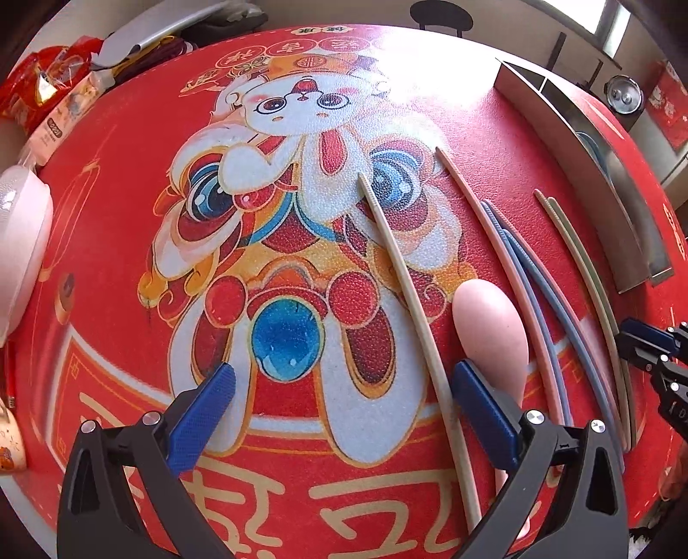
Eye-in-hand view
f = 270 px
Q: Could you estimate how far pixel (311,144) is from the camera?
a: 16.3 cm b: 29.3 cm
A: a
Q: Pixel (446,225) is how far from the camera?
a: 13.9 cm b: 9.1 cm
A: a
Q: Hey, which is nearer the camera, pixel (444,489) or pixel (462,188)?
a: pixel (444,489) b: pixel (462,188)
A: a
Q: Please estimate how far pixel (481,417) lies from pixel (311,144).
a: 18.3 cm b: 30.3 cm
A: a
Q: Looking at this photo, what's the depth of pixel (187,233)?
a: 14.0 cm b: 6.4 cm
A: a
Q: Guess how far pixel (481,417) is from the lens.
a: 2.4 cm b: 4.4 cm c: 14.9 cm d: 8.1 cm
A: d
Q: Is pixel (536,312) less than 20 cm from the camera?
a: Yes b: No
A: a
